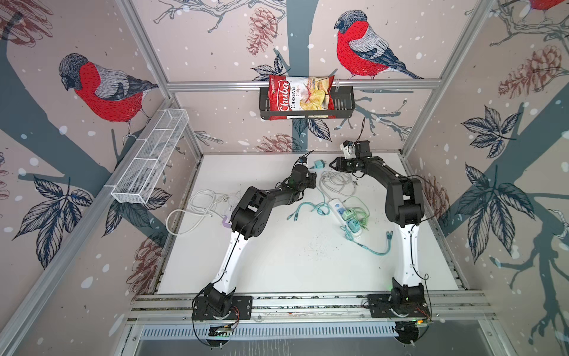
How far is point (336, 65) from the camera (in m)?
0.93
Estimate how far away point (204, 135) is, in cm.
119.7
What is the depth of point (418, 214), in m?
0.64
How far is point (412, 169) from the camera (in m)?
1.22
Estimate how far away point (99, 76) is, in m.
0.65
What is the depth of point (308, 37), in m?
0.85
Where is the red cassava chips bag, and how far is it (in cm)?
(286, 93), 90.8 cm
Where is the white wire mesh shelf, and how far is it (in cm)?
(151, 153), 81.1 cm
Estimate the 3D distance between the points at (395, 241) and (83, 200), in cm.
91.1
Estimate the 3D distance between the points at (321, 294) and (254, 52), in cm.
97.4
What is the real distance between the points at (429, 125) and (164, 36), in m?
1.26
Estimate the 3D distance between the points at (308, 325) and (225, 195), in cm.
63.5
